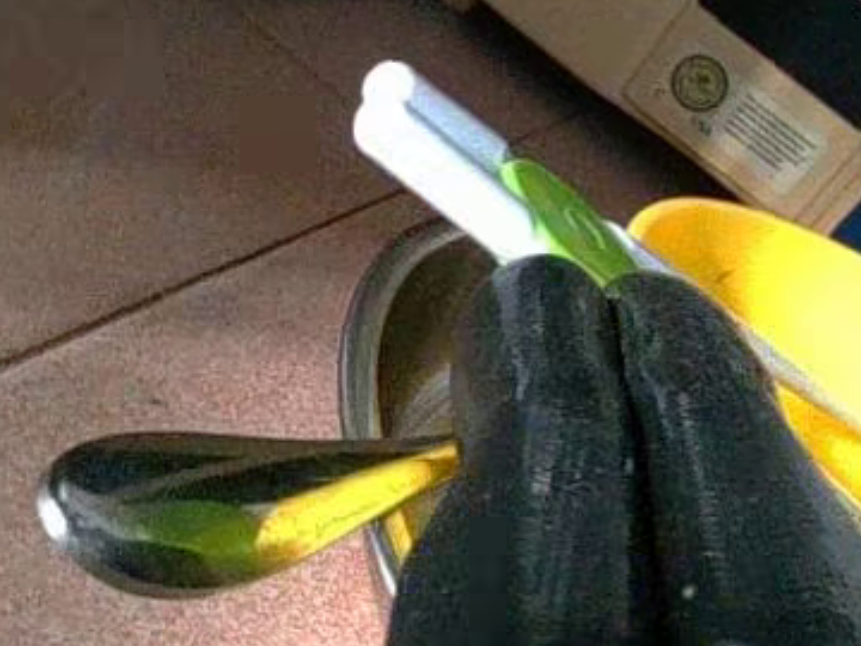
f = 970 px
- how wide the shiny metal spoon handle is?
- I'd put it at 0.014 m.
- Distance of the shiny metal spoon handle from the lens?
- Estimated at 0.077 m.
